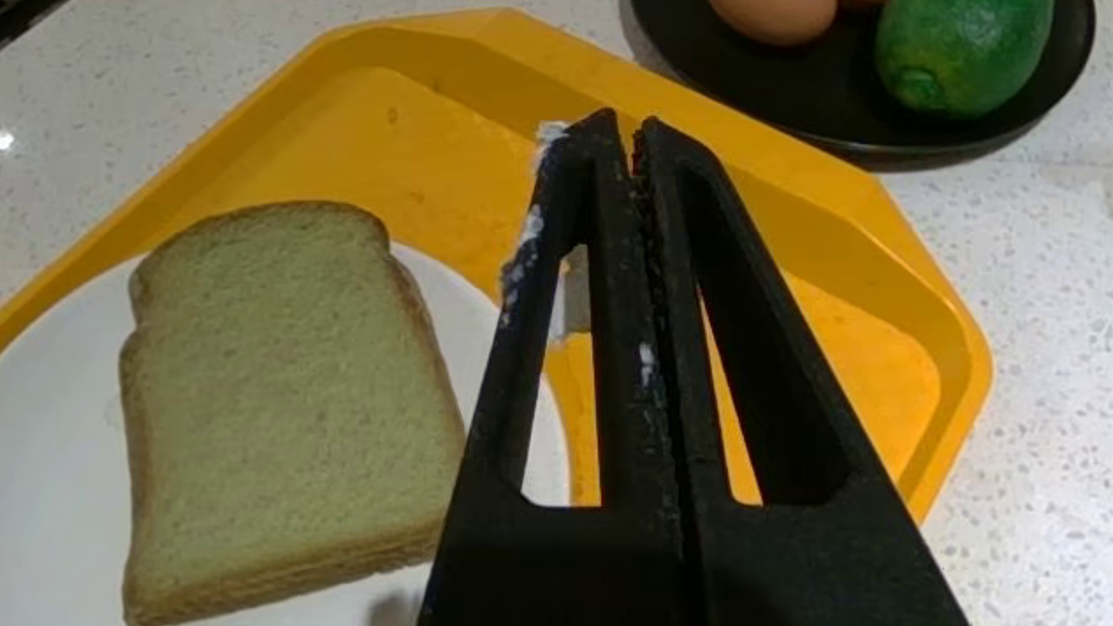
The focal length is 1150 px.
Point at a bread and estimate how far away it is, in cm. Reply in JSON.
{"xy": [289, 407], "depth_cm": 37.4}
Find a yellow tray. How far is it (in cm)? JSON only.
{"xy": [391, 122], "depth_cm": 48.8}
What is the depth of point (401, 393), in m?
0.374
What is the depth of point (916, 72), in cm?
44.6
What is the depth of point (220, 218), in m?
0.407
